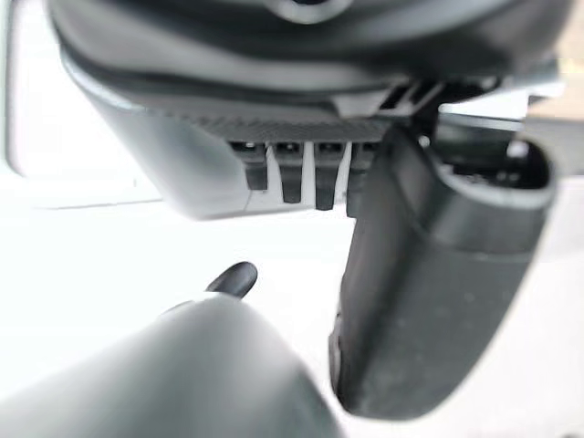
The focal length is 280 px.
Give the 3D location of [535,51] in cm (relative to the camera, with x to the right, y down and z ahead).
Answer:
(4.0, -3.0, 4.7)

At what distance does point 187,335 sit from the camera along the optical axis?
9.0 cm

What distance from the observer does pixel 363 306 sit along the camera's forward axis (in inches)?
2.80

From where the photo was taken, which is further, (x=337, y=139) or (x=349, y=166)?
(x=349, y=166)

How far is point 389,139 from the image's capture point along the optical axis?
0.205 ft

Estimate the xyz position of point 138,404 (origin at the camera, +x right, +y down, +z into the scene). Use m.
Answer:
(-0.036, 0.039, 0.061)

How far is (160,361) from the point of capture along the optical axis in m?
0.074

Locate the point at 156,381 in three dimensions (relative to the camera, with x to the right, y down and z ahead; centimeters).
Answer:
(-3.7, 3.9, 7.0)

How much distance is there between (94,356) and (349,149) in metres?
0.145

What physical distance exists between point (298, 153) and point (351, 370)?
77 mm

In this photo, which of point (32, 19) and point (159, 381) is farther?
point (32, 19)

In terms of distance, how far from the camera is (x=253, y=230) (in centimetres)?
60.9

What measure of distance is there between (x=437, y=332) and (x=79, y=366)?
0.459ft

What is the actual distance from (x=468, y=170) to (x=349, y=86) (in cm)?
3.0

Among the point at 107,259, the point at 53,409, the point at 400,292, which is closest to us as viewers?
the point at 400,292

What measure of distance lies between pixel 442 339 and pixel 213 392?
6.2 cm

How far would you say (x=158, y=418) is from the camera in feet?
0.207

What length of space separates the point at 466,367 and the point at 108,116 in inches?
11.50

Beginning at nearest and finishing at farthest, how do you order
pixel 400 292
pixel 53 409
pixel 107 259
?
pixel 400 292 → pixel 53 409 → pixel 107 259

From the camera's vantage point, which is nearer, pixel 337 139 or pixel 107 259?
pixel 337 139

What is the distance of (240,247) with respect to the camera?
594mm

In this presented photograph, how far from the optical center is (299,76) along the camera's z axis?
0.050m

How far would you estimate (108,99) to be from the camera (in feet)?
0.680
